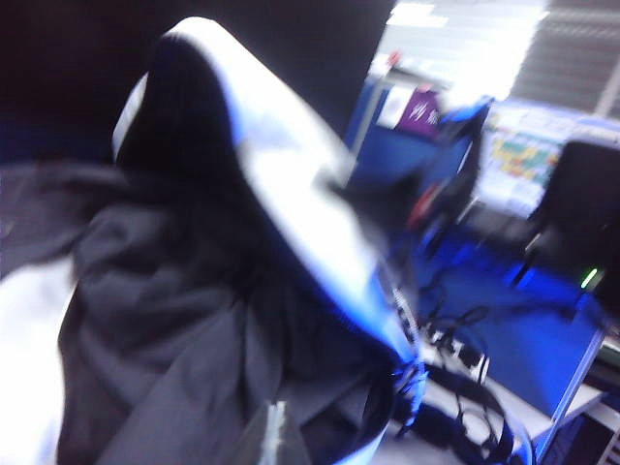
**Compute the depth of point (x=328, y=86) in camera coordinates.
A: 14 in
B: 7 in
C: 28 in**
C

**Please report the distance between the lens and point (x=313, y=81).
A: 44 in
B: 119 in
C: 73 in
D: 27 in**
D

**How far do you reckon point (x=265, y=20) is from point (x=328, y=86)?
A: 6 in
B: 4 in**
A

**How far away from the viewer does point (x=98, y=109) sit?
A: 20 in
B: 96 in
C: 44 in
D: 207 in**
A

